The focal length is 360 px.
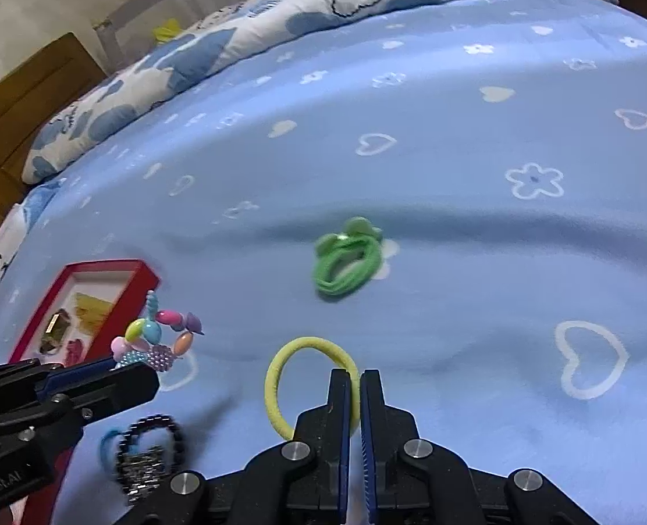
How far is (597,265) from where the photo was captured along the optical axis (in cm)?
14.9

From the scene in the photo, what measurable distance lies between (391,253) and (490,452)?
13.2 cm

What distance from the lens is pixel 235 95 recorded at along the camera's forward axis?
611 mm

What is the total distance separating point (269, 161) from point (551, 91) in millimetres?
302

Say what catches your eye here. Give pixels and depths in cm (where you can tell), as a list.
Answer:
- blue tie [106,450]
- black bead bracelet [151,438]
- red box [110,267]: 33.3 cm
- yellow hair tie [308,340]

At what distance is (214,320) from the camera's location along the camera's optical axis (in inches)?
9.55

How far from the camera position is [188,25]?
133.0cm

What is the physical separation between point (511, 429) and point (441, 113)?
11.36 inches

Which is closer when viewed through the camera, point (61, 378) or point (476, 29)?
point (61, 378)

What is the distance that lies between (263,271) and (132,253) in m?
0.21

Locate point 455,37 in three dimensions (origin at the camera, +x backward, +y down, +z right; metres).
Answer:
(-0.450, -0.356, 0.195)

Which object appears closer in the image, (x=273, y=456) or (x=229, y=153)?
(x=273, y=456)

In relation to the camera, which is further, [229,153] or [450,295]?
[229,153]

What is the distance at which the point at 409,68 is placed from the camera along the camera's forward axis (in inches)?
16.04

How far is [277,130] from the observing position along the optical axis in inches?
16.15

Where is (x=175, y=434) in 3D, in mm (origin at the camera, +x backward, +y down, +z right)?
(-185, 101, -91)

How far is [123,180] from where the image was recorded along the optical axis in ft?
1.86

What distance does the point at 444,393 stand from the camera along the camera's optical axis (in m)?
0.15
